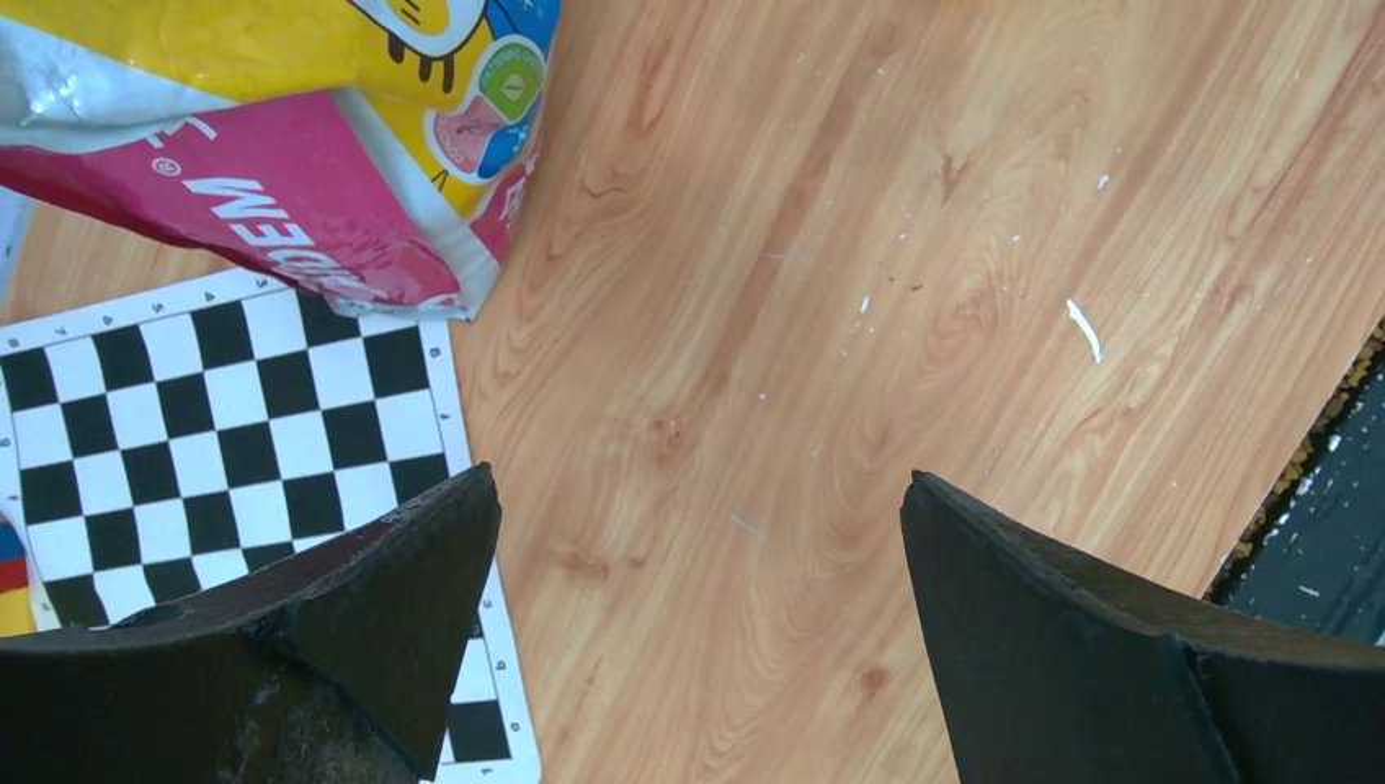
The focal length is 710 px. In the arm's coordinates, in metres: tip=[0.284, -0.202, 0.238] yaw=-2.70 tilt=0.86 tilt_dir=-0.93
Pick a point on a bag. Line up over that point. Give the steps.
Bag: pixel (301, 138)
Going straight down, the gripper lands at: (792, 413)
Error right in the image ≈ -0.141 m
Error up in the image ≈ 0.093 m
Image right, in the arm's axes = (cos(yaw), sin(yaw)) = (cos(-2.70), sin(-2.70)) = (-0.904, -0.427)
Image up, in the arm's axes = (-sin(yaw), cos(yaw)) = (0.427, -0.904)
Move = error right × image right + error up × image up = -0.141 × (-0.904, -0.427) + 0.093 × (0.427, -0.904) = (0.167, -0.024) m
New position = tip + move = (0.284, -0.202) + (0.167, -0.024) = (0.451, -0.226) m
Length of the move = √(0.167² + (-0.024)²) = 0.169 m
Lined up to begin with (within 0.02 m)? 0.169 ≥ 0.02, so no
